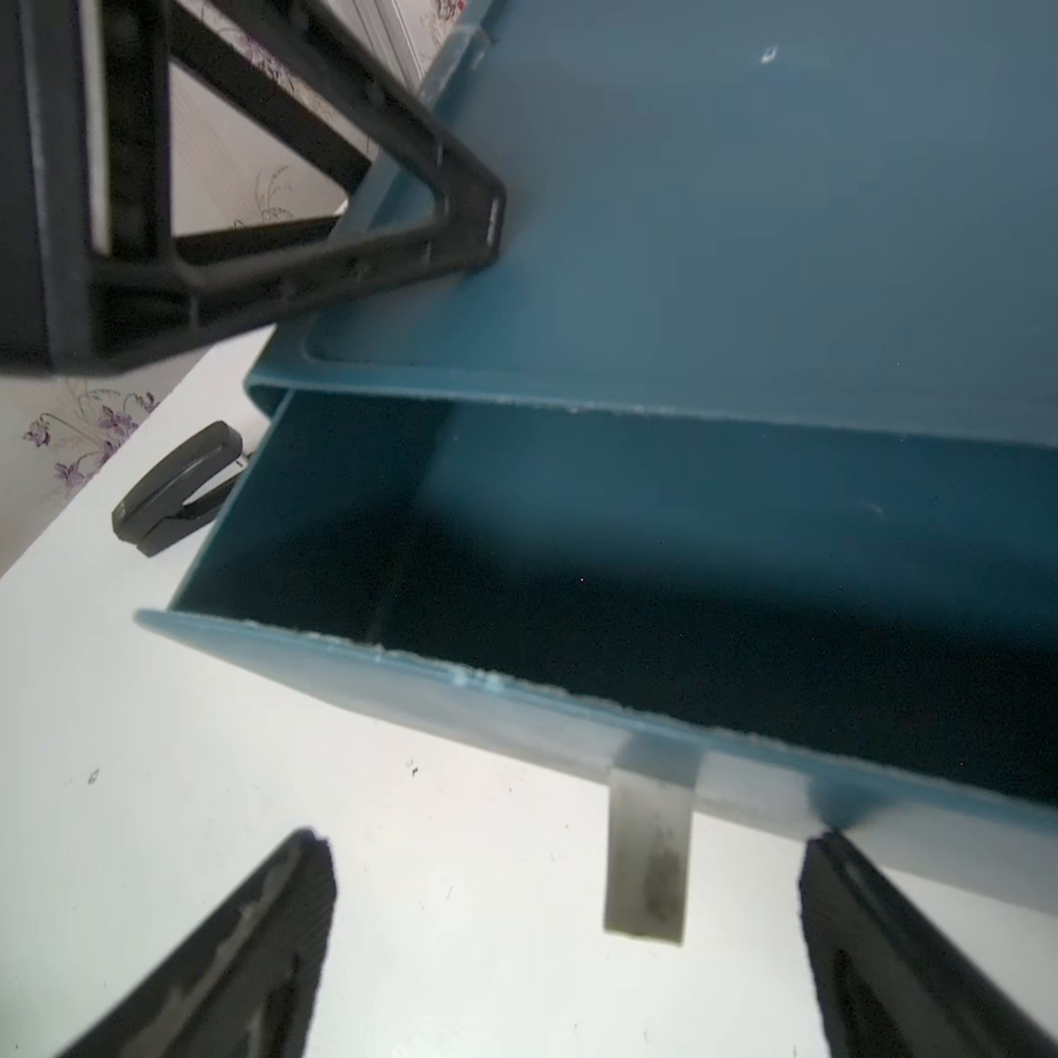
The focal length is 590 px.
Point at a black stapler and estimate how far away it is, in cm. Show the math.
Position in the image: (176, 490)
Opposite edges: (126, 542), (242, 440)
Size in the image = sqrt((242 - 126)^2 + (542 - 440)^2) = 154 px
True size ≈ 10.2 cm
Distance from the camera = focal length * true size / size in the image = 590 * 10.2 / 154 = 39.1 cm
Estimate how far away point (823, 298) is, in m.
0.11
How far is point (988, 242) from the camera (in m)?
0.10
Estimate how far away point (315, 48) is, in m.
0.10
